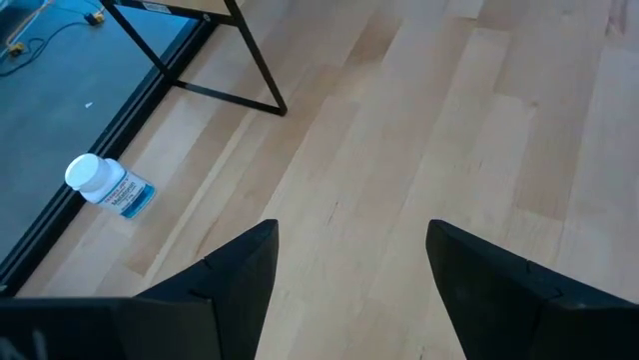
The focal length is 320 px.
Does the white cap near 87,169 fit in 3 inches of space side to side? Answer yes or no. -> yes
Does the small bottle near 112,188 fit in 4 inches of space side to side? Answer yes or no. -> yes
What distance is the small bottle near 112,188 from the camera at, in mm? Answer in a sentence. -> The camera is separated from the small bottle near 112,188 by 355 millimeters.
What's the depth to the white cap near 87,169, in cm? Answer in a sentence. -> In camera coordinates, the white cap near 87,169 has a depth of 33.7 centimeters.
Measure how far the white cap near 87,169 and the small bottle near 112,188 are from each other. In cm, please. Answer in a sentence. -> As the crow flies, the white cap near 87,169 to the small bottle near 112,188 is 3.1 centimeters.
